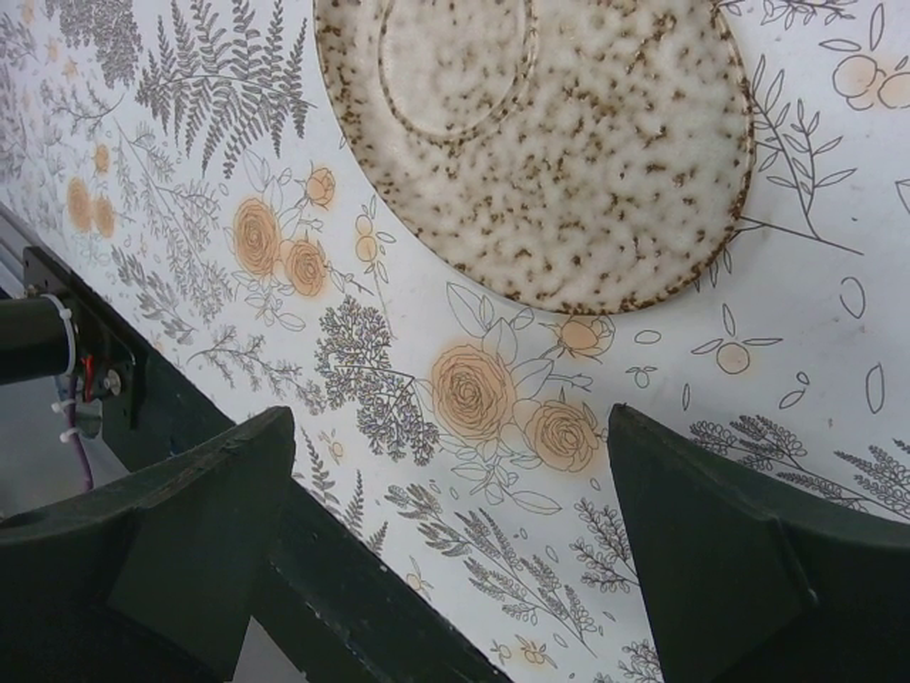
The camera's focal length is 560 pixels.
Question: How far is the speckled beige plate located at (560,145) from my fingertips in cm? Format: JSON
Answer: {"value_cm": 9.5}

